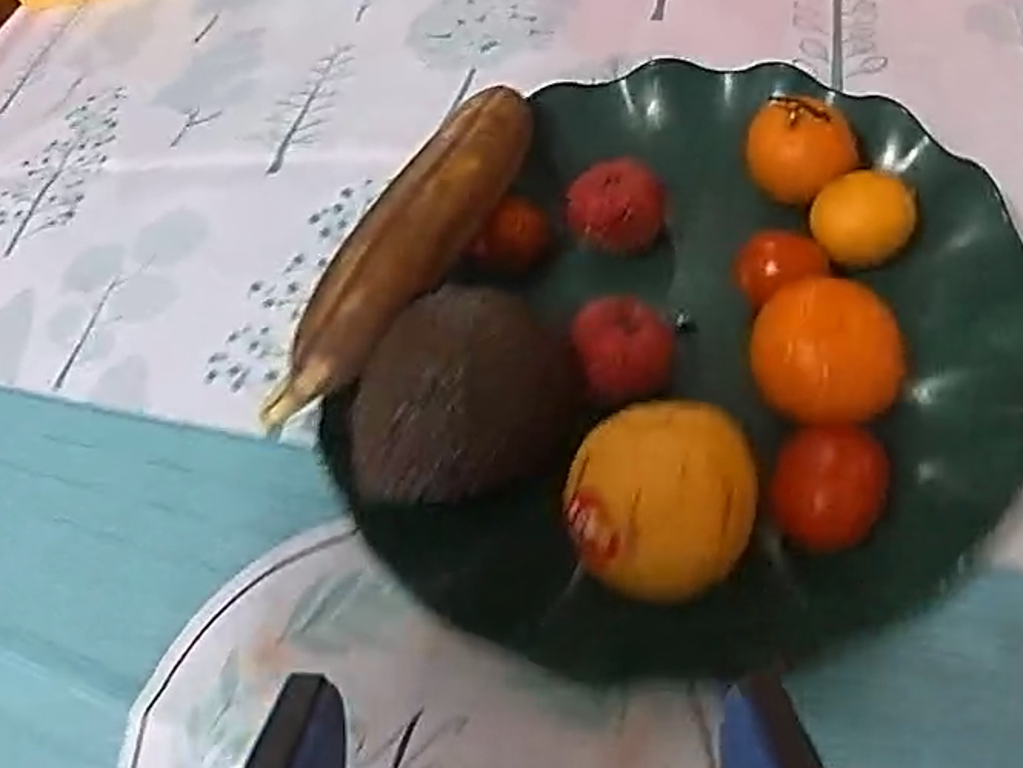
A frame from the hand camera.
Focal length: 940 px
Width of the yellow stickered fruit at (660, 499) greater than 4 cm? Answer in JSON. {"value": true}
